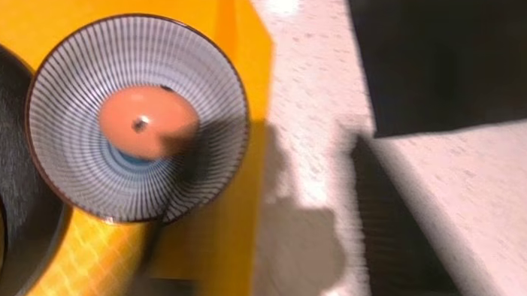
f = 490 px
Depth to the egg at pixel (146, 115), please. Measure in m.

0.251 meters

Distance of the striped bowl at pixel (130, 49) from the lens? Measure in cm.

26.8 centimeters

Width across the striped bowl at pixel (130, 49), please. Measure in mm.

108 millimeters

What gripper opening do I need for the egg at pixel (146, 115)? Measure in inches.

2.0 inches

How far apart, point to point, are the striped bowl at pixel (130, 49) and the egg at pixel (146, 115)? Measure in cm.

4.3 centimeters

